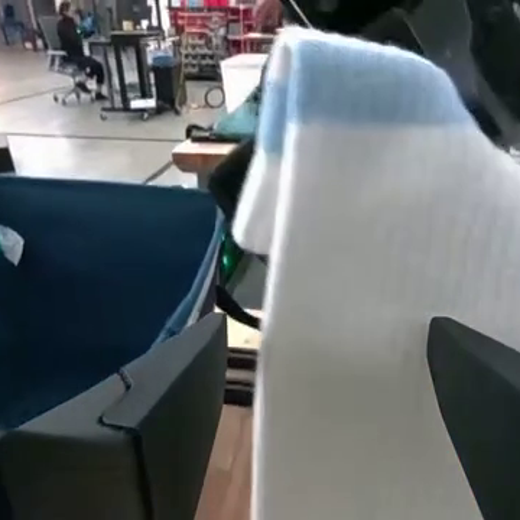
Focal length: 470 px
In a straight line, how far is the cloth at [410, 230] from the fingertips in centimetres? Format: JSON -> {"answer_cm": 3.2}
